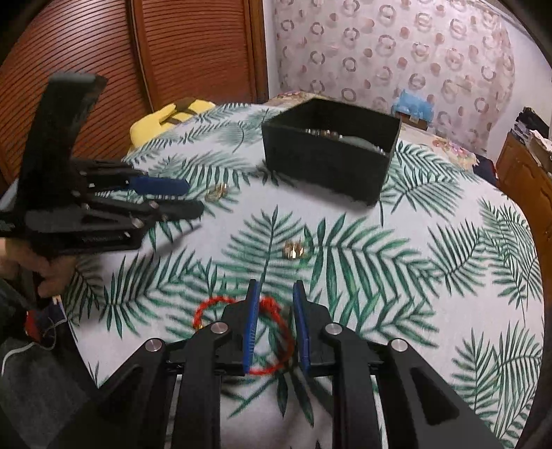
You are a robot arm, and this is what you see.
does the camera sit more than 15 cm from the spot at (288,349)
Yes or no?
no
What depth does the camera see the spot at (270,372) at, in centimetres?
approximately 10.6 cm
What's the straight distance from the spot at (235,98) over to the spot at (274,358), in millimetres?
approximately 1328 mm
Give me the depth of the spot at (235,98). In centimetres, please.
approximately 111.8 cm
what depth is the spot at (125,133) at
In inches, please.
approximately 27.2 in
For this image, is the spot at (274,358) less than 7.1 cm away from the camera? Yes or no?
no
